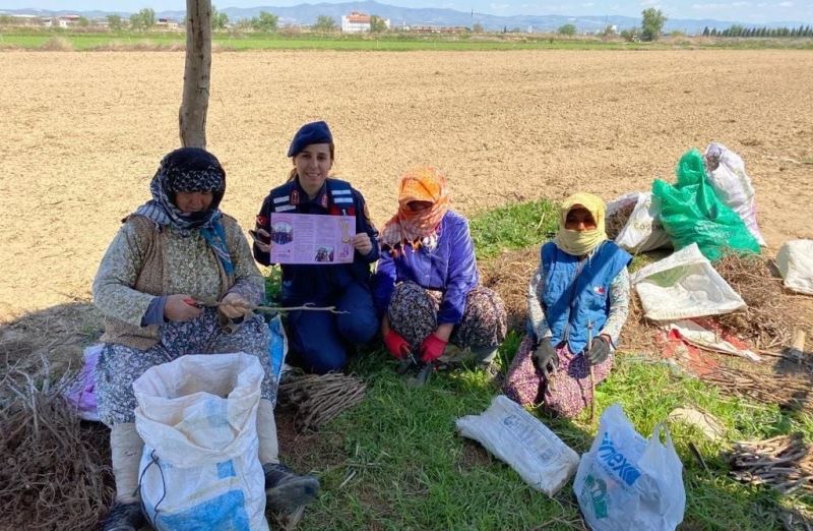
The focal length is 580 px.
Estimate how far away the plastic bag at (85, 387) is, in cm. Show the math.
Edge pixels: (89, 346), (86, 421)
Real size ≈ 34.2 cm
Size in pixels = √((89 - 86)² + (421 - 346)²) = 75 px
Depth = focal length · real size / size in pixels = 580 · 34.2 / 75 = 264.5 cm
